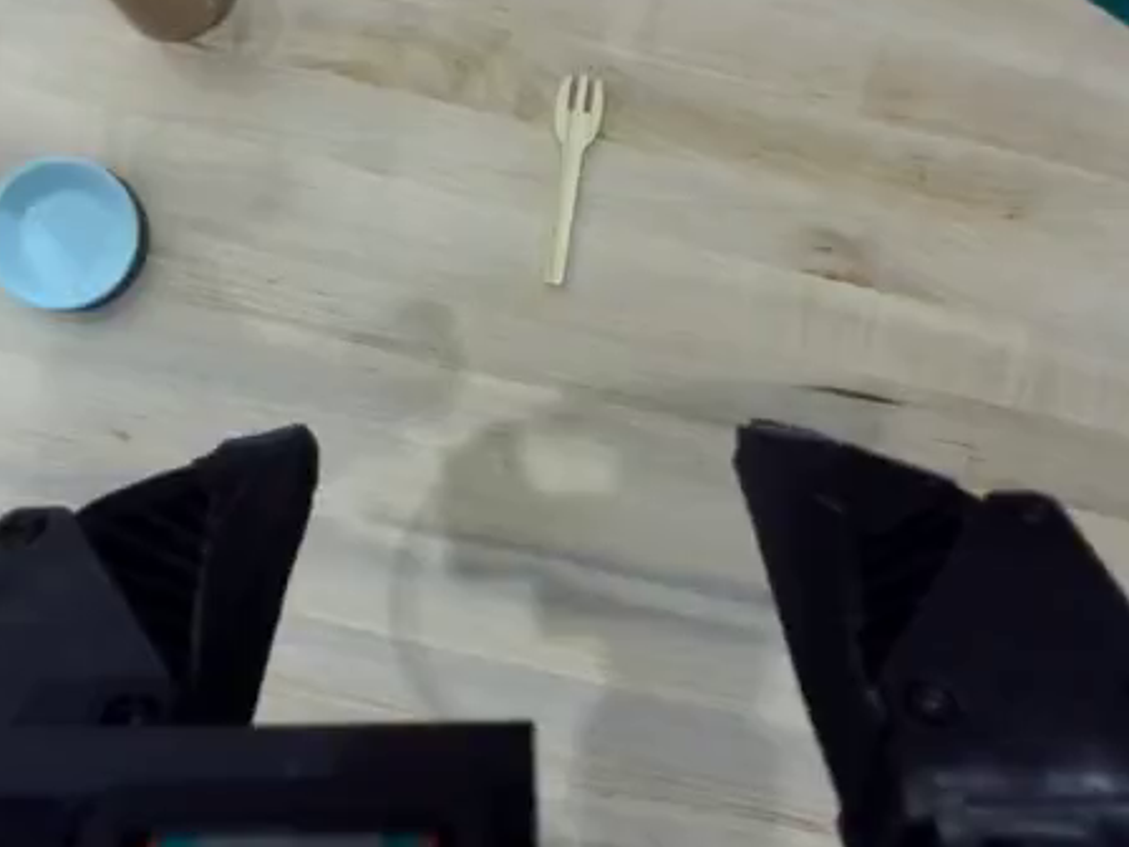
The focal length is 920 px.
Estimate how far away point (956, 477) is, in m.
0.50
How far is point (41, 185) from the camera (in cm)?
47.7
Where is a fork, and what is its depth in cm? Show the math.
Pixel: (578, 104)
Opposite edges: (545, 281), (586, 73)
Size in the image = sqrt((586 - 545)^2 + (281 - 73)^2) = 212 px
Actual size: about 11.3 cm
Depth = focal length * actual size / size in the image = 920 * 11.3 / 212 = 49.0 cm
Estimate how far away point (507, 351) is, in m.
0.49
